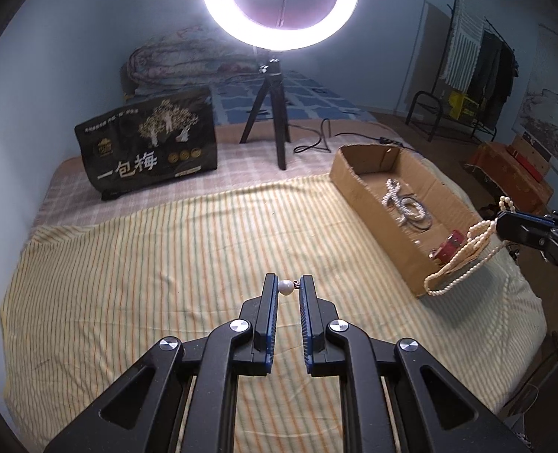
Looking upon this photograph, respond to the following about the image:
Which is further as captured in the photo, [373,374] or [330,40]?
[330,40]

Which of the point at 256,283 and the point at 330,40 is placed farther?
the point at 330,40

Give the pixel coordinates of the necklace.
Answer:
(461, 259)

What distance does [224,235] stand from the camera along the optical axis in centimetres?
29.2

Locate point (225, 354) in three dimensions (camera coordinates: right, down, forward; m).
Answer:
(-0.017, 0.041, 0.064)

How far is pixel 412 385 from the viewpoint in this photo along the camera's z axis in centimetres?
4.6

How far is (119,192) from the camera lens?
326 mm

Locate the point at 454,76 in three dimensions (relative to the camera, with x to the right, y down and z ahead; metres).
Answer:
(1.477, -1.280, 1.192)

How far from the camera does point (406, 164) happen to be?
0.393 meters

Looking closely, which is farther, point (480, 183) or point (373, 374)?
point (480, 183)

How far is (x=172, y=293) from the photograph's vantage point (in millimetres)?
230

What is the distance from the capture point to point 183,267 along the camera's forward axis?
0.838 ft

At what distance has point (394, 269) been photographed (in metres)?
0.273

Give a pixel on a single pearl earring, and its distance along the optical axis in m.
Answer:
[285, 287], 0.124 m

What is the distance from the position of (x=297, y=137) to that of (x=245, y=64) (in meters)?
0.719

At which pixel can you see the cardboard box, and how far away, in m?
(364, 189), 0.289 m

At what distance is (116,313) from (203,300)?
0.361 ft

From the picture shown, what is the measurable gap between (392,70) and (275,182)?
2.028 metres

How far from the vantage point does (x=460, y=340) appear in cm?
20.0

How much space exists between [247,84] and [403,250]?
992 mm
